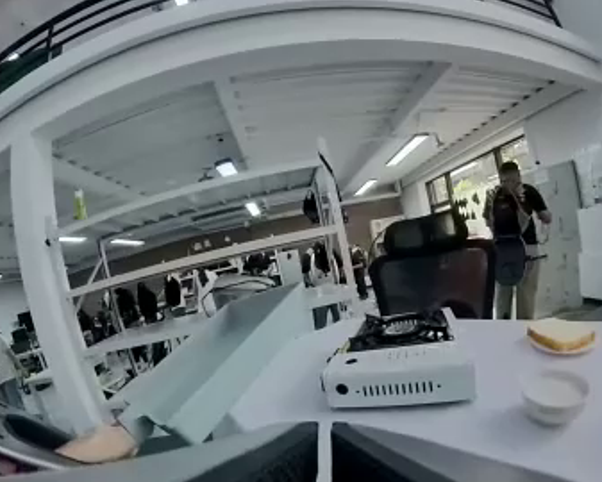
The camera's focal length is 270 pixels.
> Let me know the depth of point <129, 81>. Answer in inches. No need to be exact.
60 in.
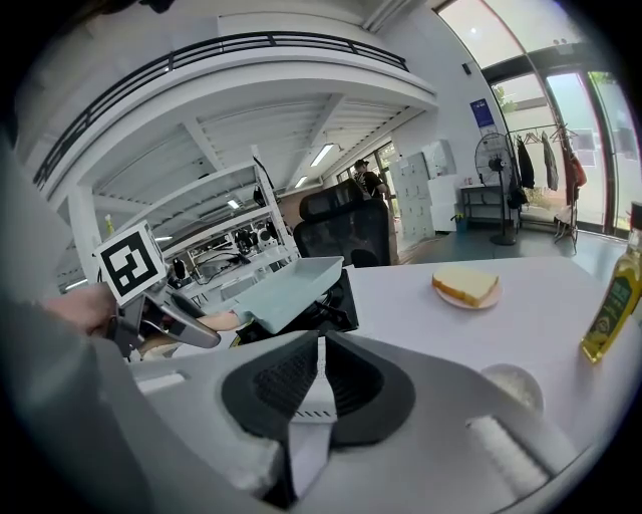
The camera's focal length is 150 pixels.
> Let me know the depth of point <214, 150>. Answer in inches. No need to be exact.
73 in.
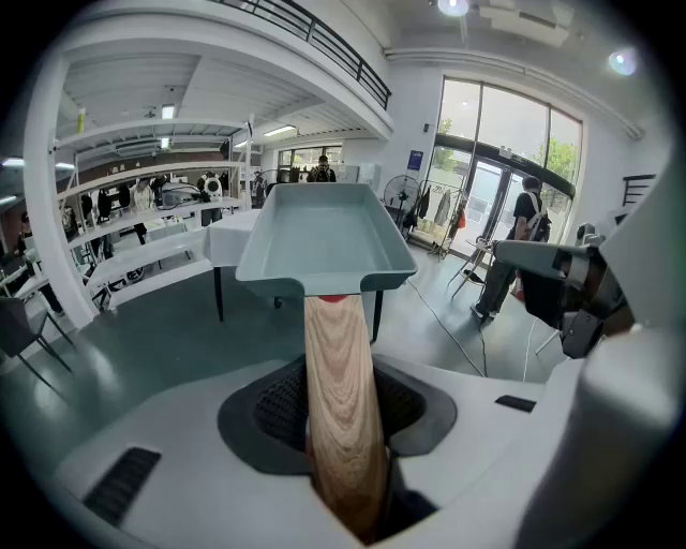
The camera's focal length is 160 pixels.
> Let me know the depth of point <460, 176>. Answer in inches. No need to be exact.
110 in.
